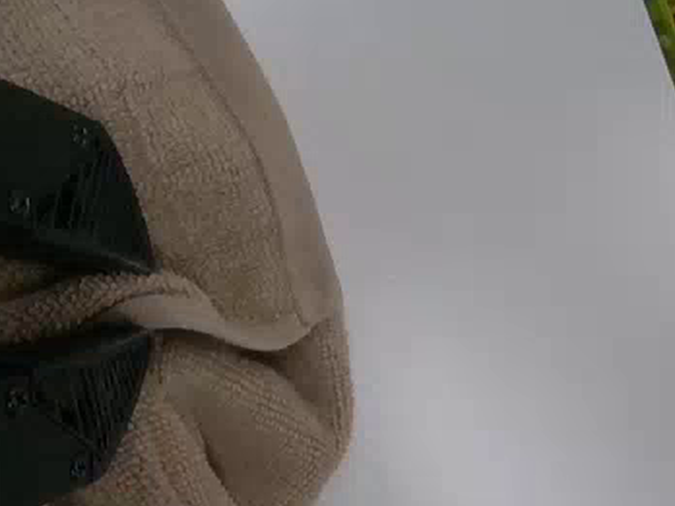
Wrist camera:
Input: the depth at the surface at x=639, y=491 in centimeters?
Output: 37.0 cm
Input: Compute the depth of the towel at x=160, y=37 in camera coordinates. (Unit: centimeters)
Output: 21.1 cm
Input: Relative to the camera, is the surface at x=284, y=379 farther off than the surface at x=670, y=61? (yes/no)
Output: no
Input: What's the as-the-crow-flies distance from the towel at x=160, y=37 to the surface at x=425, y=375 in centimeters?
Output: 15.9 cm
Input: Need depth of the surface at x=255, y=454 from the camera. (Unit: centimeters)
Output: 22.9 cm
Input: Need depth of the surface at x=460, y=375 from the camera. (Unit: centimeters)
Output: 30.9 cm
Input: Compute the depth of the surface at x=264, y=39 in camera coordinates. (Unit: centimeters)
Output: 27.8 cm
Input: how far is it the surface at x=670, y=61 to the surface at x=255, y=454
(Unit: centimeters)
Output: 182.5 cm
